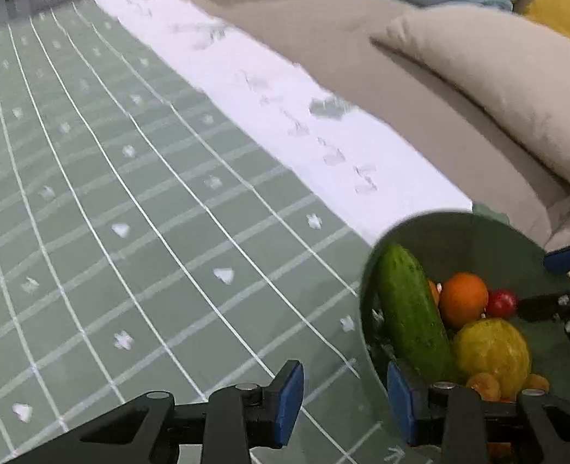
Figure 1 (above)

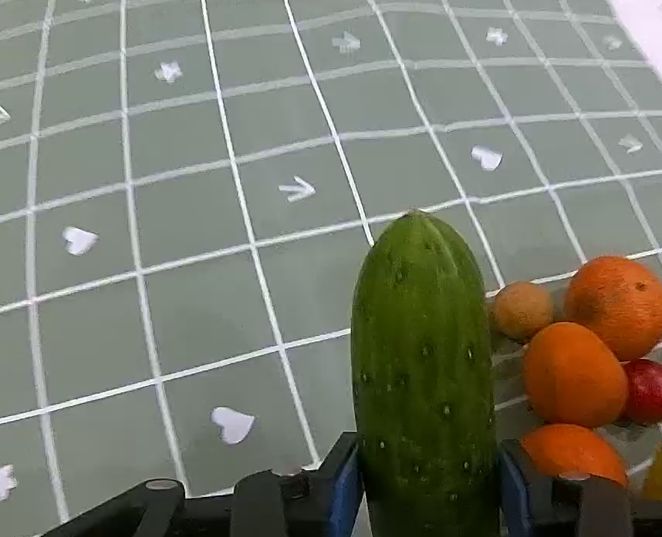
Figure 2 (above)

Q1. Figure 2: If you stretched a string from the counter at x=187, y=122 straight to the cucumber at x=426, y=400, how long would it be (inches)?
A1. Estimated: 8.2 inches.

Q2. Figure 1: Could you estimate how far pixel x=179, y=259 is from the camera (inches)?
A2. It's 13.2 inches away.

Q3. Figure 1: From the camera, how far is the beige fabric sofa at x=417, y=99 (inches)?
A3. 21.5 inches.

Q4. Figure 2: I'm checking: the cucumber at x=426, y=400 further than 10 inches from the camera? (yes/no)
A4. No

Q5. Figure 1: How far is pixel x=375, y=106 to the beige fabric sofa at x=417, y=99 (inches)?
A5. Roughly 3.1 inches.

